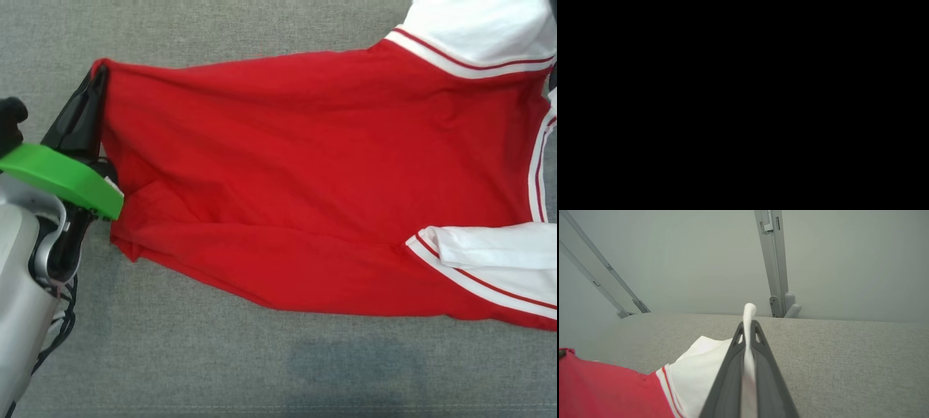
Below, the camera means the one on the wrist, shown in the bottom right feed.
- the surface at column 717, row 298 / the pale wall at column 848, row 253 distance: 0.55 m
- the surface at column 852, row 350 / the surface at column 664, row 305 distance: 1.02 m
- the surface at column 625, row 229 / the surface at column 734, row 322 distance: 0.74 m
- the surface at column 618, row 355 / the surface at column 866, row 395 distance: 0.48 m
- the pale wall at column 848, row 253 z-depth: 0.40 m
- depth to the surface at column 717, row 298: 0.72 m
